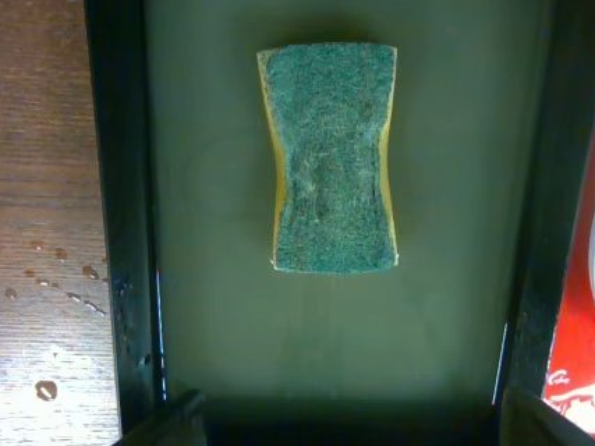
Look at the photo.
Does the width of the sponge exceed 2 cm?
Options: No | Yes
Yes
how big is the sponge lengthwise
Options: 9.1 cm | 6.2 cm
9.1 cm
